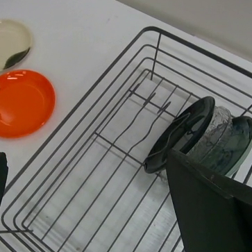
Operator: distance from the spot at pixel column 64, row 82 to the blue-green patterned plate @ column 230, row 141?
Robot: 33.0 centimeters
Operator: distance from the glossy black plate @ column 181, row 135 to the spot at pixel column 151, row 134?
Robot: 11.5 centimeters
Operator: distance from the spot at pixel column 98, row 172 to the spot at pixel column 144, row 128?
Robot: 12.0 centimeters
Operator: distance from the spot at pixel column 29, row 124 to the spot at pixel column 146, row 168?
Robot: 23.3 centimeters
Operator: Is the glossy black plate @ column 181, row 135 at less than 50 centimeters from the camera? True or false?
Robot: true
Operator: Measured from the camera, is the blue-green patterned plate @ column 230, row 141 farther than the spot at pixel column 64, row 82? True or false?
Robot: false
